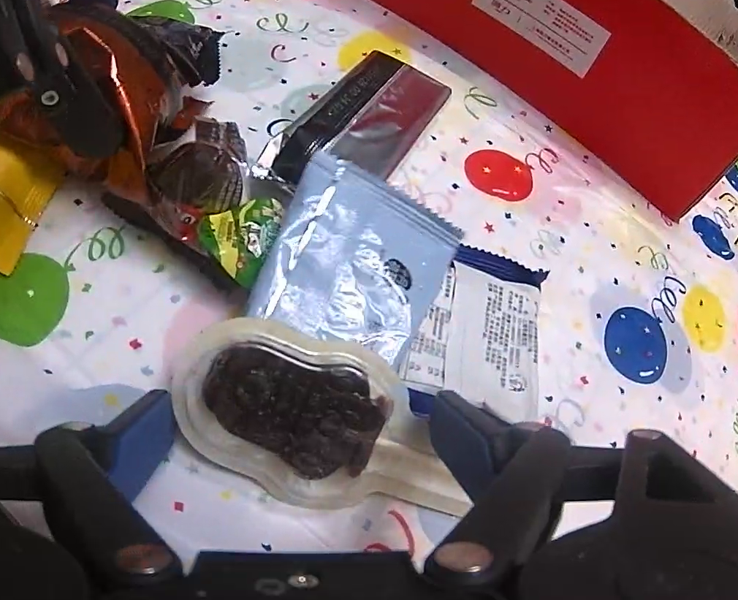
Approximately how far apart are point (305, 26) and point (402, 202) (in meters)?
0.168

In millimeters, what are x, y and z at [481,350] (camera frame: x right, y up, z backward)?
(40, -18, -191)

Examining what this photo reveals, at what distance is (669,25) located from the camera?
226 millimetres

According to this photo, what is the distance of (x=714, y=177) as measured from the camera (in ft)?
0.868

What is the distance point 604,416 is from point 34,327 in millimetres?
220

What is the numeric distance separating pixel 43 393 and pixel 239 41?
0.211 meters

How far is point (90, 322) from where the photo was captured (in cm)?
16.6

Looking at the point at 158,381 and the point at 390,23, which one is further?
the point at 390,23

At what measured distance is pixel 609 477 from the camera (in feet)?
0.290

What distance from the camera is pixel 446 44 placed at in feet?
1.048

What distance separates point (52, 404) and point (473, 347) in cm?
14.2

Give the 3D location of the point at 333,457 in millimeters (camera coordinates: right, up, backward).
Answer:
(-9, -45, -151)

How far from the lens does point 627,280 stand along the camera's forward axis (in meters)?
0.257

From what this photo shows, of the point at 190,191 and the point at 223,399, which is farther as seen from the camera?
the point at 190,191

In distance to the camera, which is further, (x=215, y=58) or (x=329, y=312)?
(x=215, y=58)

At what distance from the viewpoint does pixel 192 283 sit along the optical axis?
18.5 centimetres

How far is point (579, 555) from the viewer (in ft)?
0.187

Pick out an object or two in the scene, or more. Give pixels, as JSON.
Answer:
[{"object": "clear-wrapped brownie", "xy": [296, 421]}]
